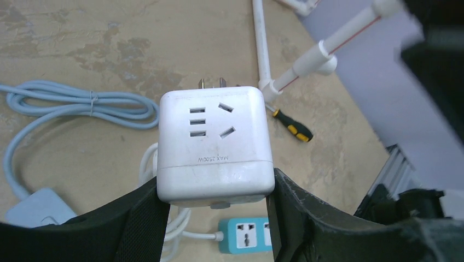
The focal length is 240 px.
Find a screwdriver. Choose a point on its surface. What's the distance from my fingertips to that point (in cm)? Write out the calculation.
Where the fingertips would meet: pixel (222, 171), depth ≈ 14.8 cm
Screwdriver: pixel (297, 128), depth ≈ 50.0 cm
Ahead = object depth - fingertip depth = 50.0 - 14.8 = 35.2 cm
Right of the fingertips ≈ 13.9 cm
Down from the fingertips ≈ -3.4 cm
Straight-line distance = √(ahead² + right² + down²) = √(35.2² + 13.9² + (-3.4)²) = 38.0 cm
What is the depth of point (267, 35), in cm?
61.0
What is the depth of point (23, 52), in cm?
31.5
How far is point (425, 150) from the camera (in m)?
0.679
